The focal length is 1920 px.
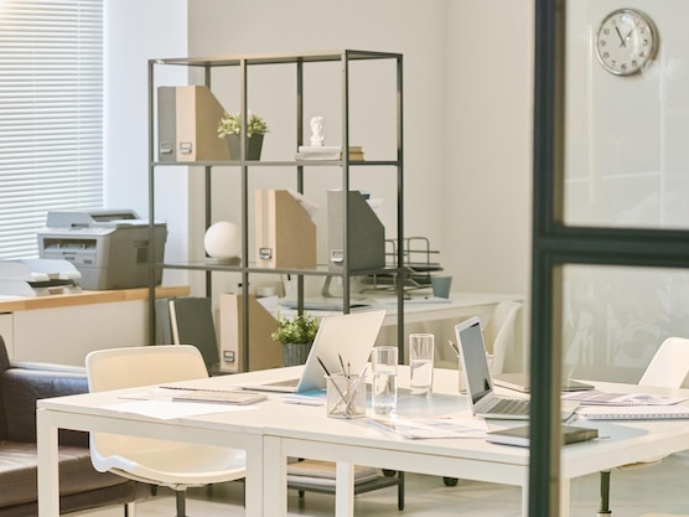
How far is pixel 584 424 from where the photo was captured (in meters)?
4.31

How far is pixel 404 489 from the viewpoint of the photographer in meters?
8.42

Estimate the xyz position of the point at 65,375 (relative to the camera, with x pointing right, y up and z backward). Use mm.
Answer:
(-991, -413, -6808)

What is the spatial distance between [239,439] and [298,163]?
346cm

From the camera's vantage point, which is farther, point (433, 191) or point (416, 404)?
point (433, 191)

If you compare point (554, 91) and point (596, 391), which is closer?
point (554, 91)

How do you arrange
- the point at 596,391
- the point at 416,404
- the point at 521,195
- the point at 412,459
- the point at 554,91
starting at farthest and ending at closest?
1. the point at 521,195
2. the point at 416,404
3. the point at 412,459
4. the point at 596,391
5. the point at 554,91

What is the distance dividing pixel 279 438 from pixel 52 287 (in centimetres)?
385

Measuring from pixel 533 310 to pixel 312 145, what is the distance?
6.02 m

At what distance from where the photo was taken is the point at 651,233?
197 centimetres

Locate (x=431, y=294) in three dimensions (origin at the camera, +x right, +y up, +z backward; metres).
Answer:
(0.44, -0.18, -9.66)

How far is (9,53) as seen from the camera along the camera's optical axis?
8828 mm

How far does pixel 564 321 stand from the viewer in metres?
2.09

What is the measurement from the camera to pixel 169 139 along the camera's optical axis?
340 inches

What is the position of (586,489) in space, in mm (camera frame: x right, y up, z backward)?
(383, -364, -3039)

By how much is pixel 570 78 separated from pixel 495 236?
8.77 meters

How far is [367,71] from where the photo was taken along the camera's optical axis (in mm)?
10376

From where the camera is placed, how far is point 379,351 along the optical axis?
16.5 ft

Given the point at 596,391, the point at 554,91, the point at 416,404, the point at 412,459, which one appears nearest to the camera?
the point at 554,91

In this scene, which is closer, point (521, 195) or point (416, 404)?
point (416, 404)

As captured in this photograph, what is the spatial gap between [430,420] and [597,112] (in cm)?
260

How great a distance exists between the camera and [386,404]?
4.80 meters

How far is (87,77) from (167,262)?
3.28ft
